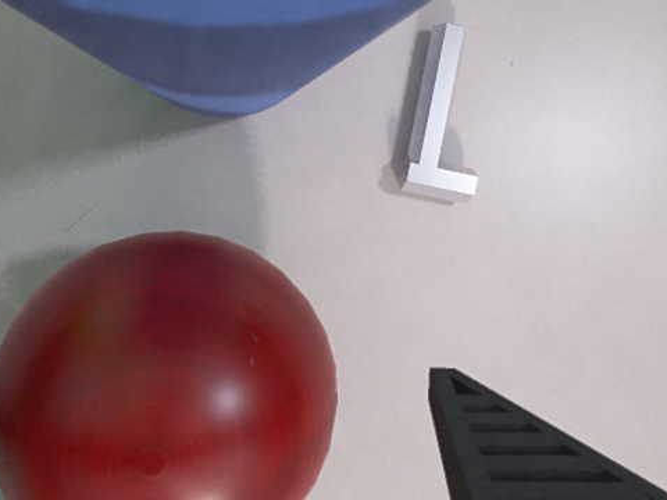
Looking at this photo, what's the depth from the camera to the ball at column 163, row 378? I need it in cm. 8.8 cm or so.
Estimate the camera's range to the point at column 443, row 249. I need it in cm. Approximately 16.2 cm.
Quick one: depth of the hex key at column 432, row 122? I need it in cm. Around 15.1 cm.
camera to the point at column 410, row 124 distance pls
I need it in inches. I'd estimate 6.2 in.
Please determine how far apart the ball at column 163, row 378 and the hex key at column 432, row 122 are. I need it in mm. approx 96 mm
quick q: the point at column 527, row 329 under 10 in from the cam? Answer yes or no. Yes.
